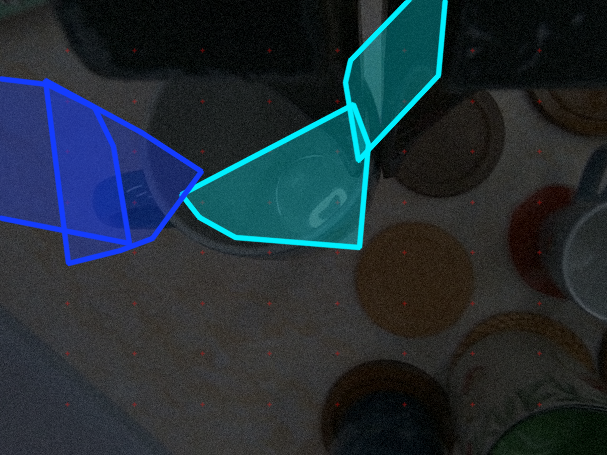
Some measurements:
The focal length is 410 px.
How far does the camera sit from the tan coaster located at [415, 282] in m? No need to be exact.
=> Maybe 0.32 m.
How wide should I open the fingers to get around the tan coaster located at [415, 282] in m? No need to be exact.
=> Somewhere near 0.09 m.
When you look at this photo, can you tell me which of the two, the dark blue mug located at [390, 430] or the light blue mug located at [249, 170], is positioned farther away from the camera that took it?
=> The dark blue mug is farther.
